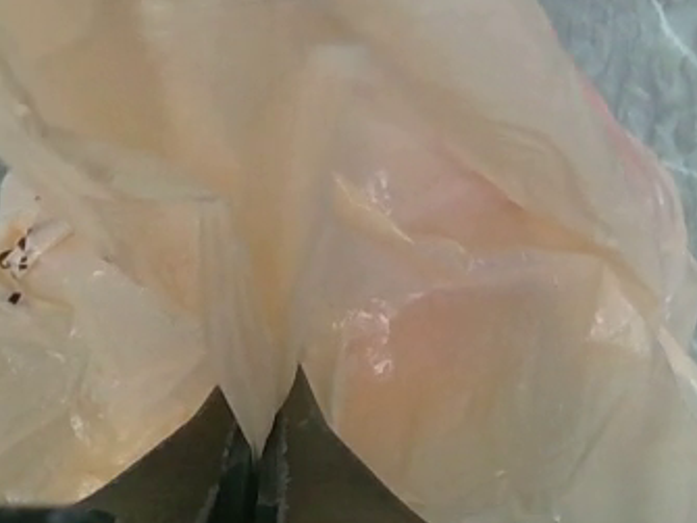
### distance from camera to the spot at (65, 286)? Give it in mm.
About 171 millimetres.

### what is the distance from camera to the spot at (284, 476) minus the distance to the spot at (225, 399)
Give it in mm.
About -28 millimetres.

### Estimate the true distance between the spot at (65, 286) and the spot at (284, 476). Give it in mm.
About 99 millimetres.

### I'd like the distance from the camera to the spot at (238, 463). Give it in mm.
About 93 millimetres.

